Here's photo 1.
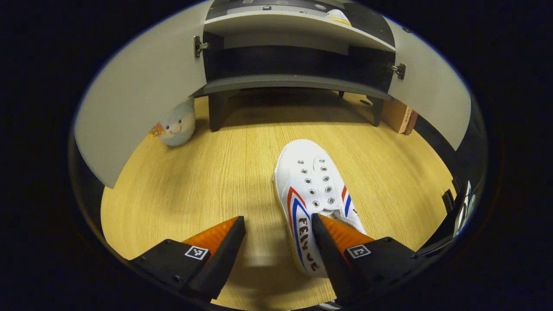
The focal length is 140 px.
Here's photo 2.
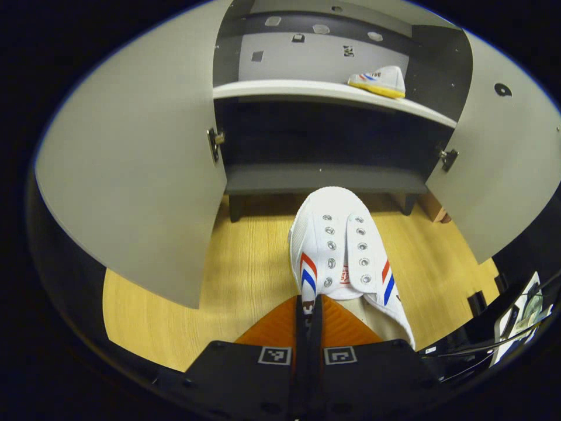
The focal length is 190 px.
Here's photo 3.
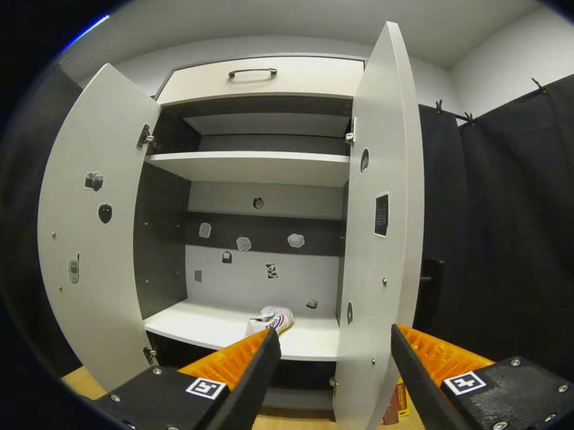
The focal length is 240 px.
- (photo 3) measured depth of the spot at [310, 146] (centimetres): 71.3
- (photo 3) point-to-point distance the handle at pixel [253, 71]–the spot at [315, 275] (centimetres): 65.9
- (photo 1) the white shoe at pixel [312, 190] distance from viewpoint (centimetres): 15.5
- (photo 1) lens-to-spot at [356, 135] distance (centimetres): 30.8
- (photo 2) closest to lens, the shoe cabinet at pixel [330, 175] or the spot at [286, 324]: spot at [286, 324]
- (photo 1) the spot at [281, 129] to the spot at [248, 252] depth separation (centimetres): 17.2
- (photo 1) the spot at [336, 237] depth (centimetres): 9.0
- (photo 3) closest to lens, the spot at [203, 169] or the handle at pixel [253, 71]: handle at pixel [253, 71]
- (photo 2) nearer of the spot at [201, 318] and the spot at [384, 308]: spot at [384, 308]
